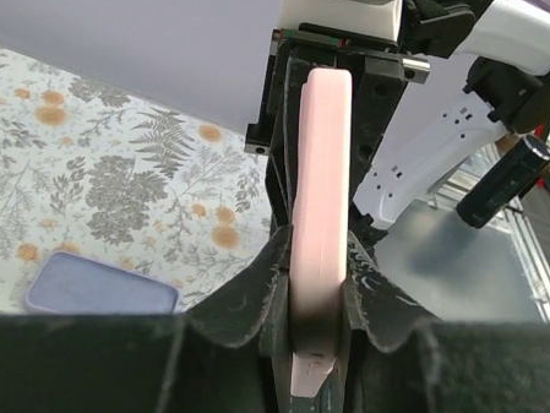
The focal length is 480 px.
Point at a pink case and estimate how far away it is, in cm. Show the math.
Location: (316, 276)
Edges: (293, 232), (346, 233)
Apparent span = sqrt((346 - 293)**2 + (233 - 232)**2) = 53 px
Physical span ~ 1.2 cm
Distance = focal length * physical span / apparent span = 480 * 1.2 / 53 = 10.9 cm
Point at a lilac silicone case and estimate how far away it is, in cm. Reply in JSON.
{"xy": [71, 283], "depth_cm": 52.0}
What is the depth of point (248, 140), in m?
0.287
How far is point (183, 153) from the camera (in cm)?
74.6
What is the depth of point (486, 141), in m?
0.546
